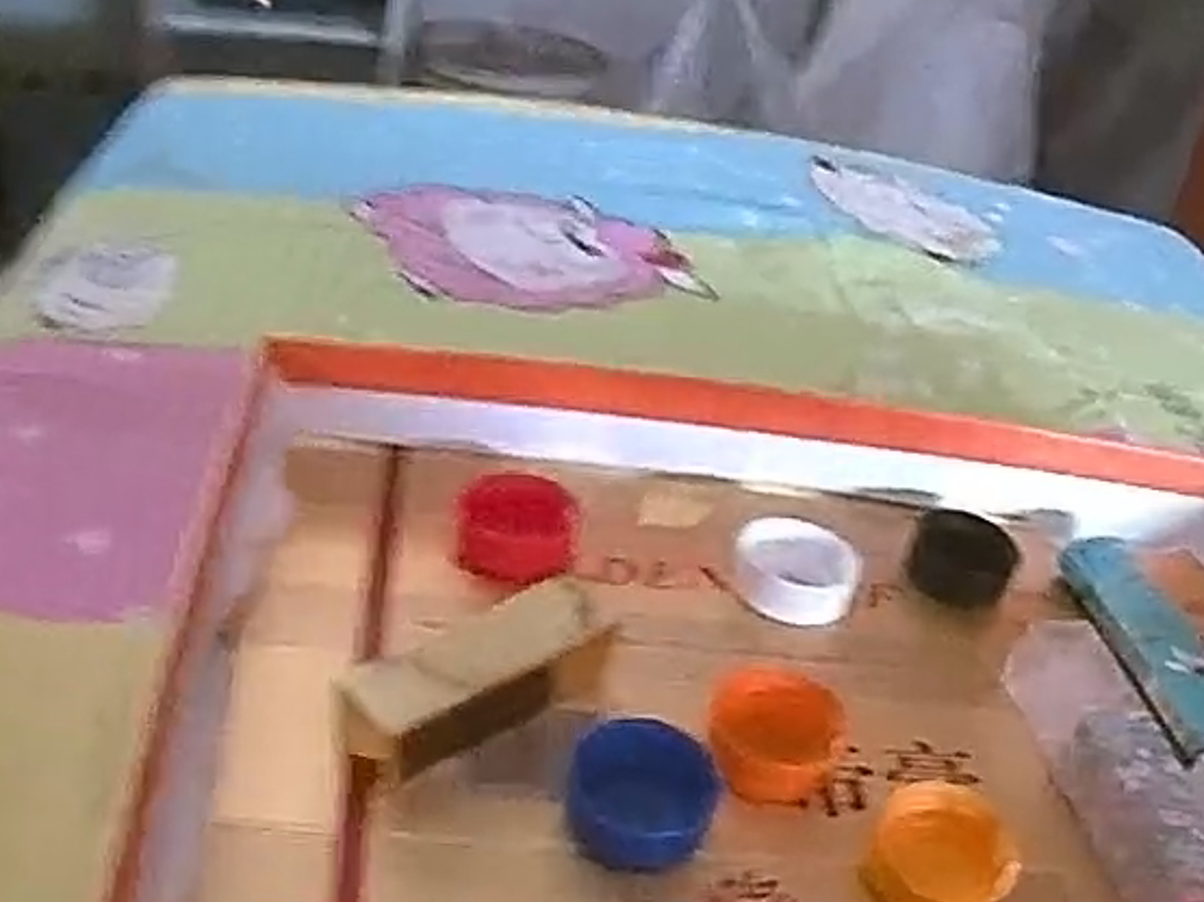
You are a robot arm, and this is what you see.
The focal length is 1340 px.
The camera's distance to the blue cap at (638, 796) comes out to 26 centimeters.
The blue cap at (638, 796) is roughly 3 centimeters across.
